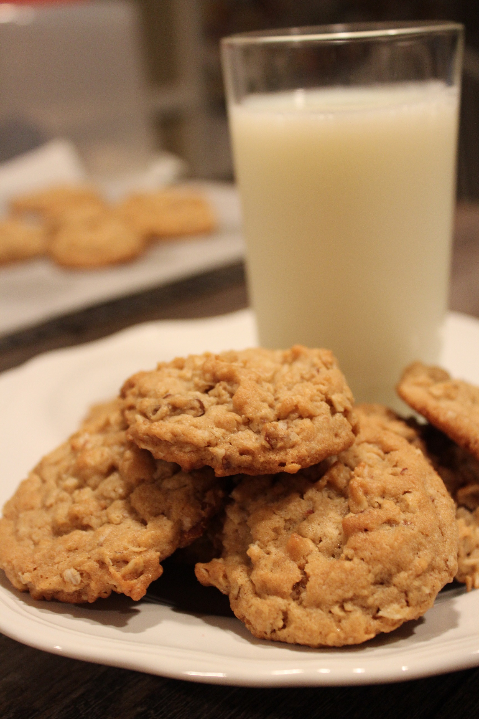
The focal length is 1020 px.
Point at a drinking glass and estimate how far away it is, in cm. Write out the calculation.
Location: (348, 188)
Edge pixels: (337, 27), (362, 398)
Size in the image = sqrt((362 - 337)^2 + (398 - 27)^2) = 372 px
Real size: about 11.7 cm
Depth = focal length * real size / size in the image = 1020 * 11.7 / 372 = 32.1 cm
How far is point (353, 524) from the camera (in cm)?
24.0
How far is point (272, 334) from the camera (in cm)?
34.8
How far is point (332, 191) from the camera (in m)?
0.32
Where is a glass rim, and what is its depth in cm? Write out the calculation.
Location: (344, 33)
Edge pixels: (221, 39), (462, 24)
Size in the image = sqrt((462 - 221)^2 + (39 - 24)^2) = 241 px
Real size: about 7.6 cm
Depth = focal length * real size / size in the image = 1020 * 7.6 / 241 = 32.2 cm
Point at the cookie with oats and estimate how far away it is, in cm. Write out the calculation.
Location: (337, 544)
Edge pixels: (206, 585), (450, 497)
Size in the image = sqrt((450 - 206)^2 + (585 - 497)^2) = 259 px
Real size: about 6.1 cm
Depth = focal length * real size / size in the image = 1020 * 6.1 / 259 = 24.0 cm
